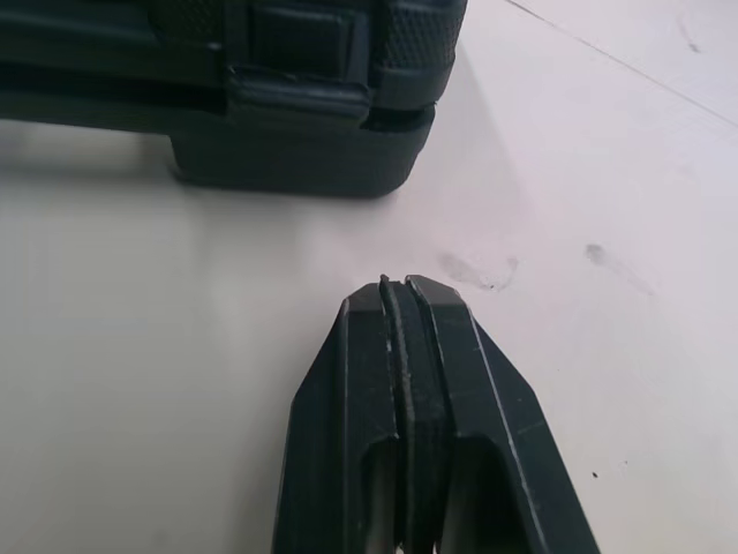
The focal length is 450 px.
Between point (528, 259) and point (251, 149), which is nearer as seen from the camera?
point (251, 149)

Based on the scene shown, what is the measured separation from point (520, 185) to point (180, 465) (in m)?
0.131

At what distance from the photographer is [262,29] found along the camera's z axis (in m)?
0.083

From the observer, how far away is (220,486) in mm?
85

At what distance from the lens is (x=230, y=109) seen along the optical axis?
0.092 metres

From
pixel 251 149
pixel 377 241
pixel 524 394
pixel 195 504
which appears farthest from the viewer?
pixel 377 241

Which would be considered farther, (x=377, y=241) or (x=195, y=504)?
(x=377, y=241)

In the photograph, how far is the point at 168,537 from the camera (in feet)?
0.261

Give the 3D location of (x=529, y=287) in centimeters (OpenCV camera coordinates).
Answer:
(4.7, 0.3, 12.9)

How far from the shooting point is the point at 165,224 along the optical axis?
0.115 meters

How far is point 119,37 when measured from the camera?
82 mm

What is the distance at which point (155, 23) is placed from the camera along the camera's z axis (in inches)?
3.19

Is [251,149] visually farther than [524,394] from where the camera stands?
Yes

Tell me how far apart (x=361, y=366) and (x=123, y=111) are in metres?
0.075

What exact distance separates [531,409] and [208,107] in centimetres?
8.4

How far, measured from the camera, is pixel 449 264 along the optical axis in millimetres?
128

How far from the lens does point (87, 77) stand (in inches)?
3.55

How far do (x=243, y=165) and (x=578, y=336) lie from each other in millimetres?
98

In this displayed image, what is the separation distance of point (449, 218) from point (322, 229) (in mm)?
40

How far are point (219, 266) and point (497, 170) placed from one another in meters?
0.100

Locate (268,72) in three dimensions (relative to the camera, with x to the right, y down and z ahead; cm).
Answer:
(-1.9, -4.0, 8.8)

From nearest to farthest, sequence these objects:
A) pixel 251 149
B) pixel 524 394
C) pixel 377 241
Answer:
pixel 524 394
pixel 251 149
pixel 377 241

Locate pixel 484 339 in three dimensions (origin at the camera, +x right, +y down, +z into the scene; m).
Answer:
(0.018, 0.009, 0.068)
